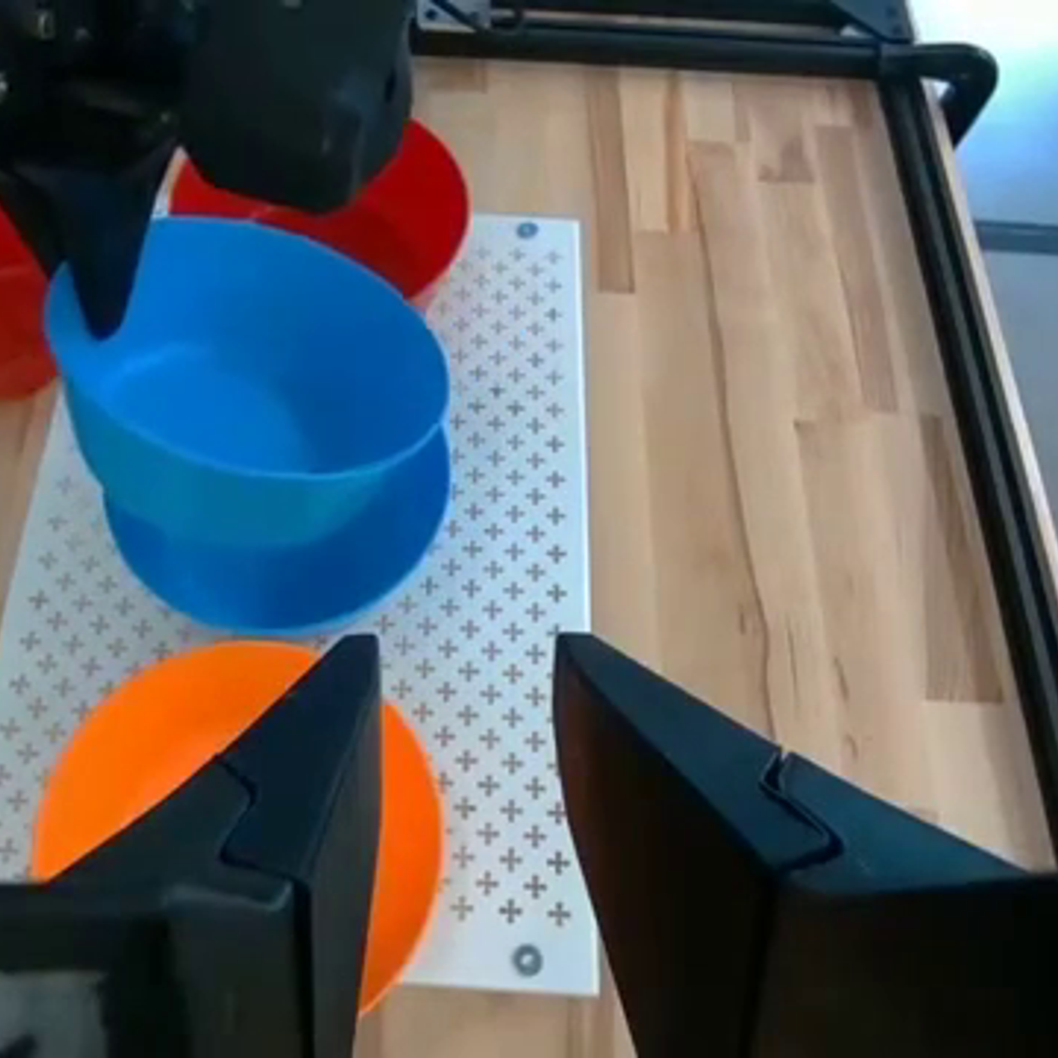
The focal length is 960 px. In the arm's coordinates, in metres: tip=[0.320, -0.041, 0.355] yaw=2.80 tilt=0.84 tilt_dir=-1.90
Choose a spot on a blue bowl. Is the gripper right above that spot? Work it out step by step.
Blue bowl: at (248, 371)
Going straight down, the gripper lands at: (444, 906)
Offset right in the picture ~ -0.067 m
Offset up in the picture ~ 0.169 m
Picture right, in the arm's axes = (cos(yaw), sin(yaw)) = (cos(2.80), sin(2.80)) = (-0.942, 0.335)
Picture up, in the arm's axes = (-sin(yaw), cos(yaw)) = (-0.335, -0.942)
Move = offset right * picture right + offset up * picture up = -0.067 * (-0.942, 0.335) + 0.169 * (-0.335, -0.942) = (0.006, -0.182) m
New position = tip + move = (0.320, -0.041) + (0.006, -0.182) = (0.326, -0.223) m
Distance to move = sqrt(0.006**2 + (-0.182)**2) = 0.182 m
Lined up (within 0.02 m)? 0.182 >= 0.02, so no
